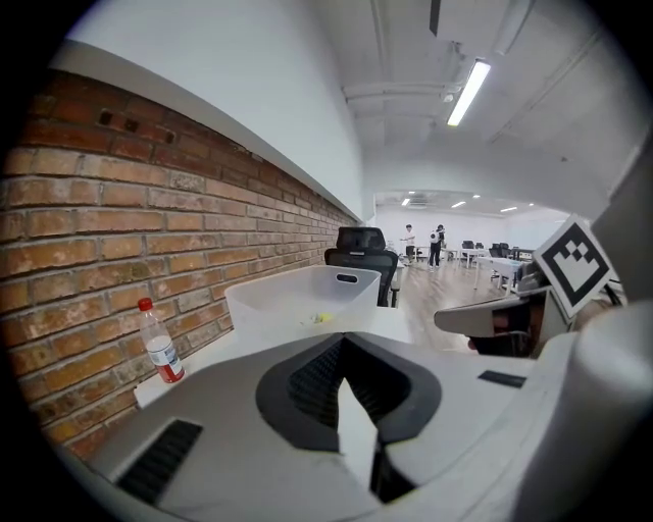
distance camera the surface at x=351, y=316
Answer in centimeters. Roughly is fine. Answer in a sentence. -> From the viewpoint of this photo, the surface at x=351, y=316 is 24 cm away.
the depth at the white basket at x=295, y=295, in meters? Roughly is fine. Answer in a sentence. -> Measured from the camera, the white basket at x=295, y=295 is 0.48 m away.
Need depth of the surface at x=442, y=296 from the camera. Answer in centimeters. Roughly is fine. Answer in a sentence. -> The surface at x=442, y=296 has a depth from the camera of 251 cm.
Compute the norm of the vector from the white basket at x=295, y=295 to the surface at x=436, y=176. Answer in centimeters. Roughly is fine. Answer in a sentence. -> In the real scene, the white basket at x=295, y=295 and the surface at x=436, y=176 are separated by 313 cm, point to point.
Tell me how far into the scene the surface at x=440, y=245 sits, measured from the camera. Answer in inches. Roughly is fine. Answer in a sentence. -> The distance from the camera to the surface at x=440, y=245 is 173 in.
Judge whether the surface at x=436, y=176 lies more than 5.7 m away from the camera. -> No.
